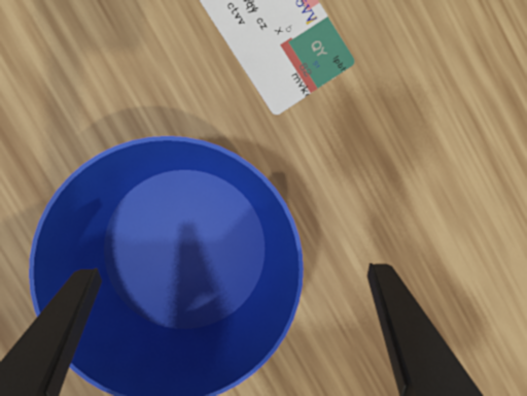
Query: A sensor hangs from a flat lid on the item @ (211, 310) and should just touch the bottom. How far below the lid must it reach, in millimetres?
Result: 56mm
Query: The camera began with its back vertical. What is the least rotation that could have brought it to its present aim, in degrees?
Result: 85°
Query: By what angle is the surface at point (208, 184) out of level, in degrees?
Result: 0°
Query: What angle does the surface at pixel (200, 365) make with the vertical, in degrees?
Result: 8°
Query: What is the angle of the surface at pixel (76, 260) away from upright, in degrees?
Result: 11°
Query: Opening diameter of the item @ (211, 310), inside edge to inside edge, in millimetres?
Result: 101mm
